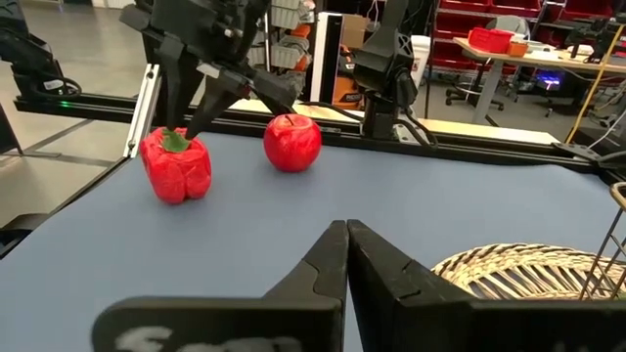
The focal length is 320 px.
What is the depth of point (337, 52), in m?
2.11
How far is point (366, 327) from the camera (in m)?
0.08
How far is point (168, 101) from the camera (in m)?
0.32
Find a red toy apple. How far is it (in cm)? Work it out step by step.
Position in the image: (292, 140)
Endpoints: (292, 113), (292, 172)
Size in pixels = 172 - 113 = 59 px
Physical size ≈ 8.0 cm
Depth = focal length × physical size / size in pixels = 320 × 8.0 / 59 = 43.4 cm
